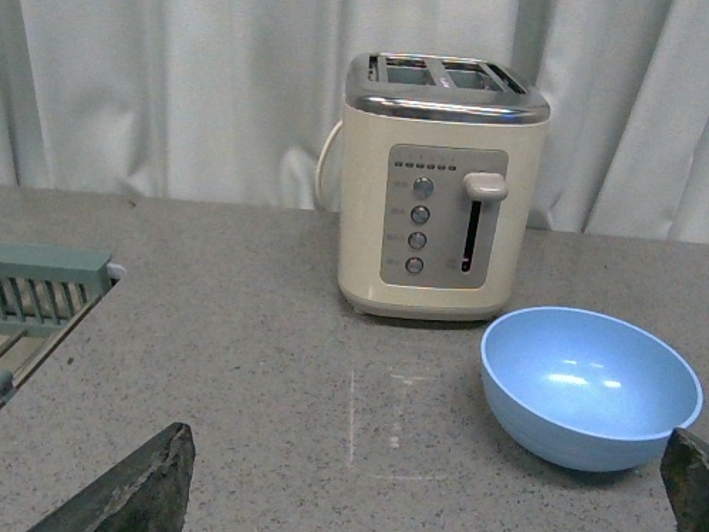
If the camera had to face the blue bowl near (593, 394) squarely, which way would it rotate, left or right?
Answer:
right
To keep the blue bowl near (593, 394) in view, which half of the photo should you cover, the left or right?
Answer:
left
